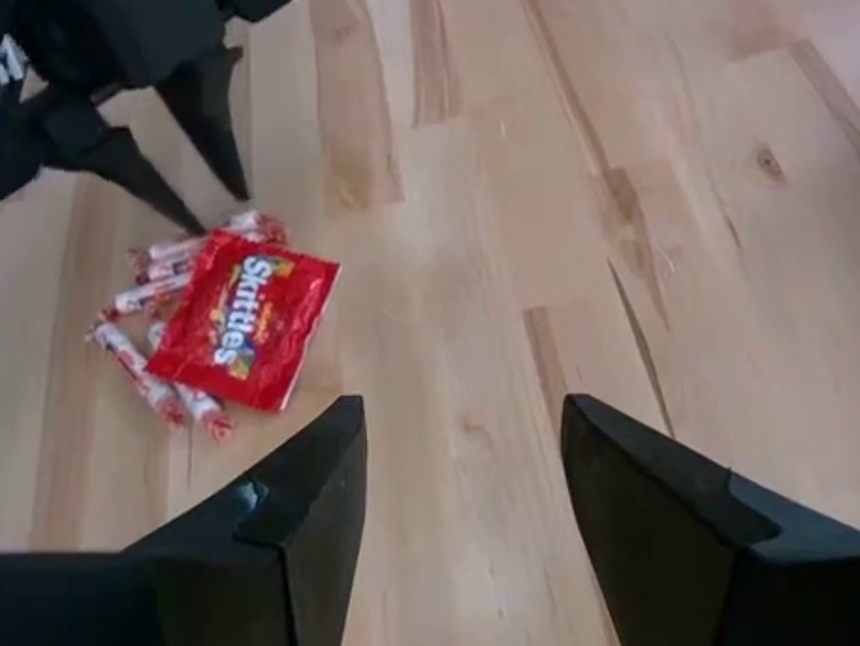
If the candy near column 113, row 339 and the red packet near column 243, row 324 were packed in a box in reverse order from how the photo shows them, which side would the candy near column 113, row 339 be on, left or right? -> Right.
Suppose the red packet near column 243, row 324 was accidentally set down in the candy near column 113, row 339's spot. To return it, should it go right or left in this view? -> Right.
